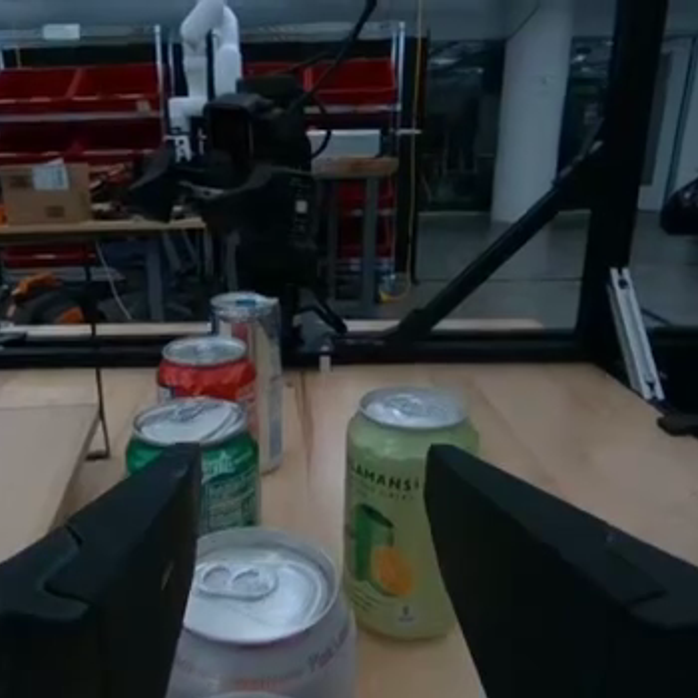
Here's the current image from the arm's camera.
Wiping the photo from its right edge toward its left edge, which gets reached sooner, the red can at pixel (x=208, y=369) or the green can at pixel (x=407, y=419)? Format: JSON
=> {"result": "the green can"}
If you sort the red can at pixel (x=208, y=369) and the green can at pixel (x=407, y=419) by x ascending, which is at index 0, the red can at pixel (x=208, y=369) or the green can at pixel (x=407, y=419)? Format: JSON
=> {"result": "the red can"}
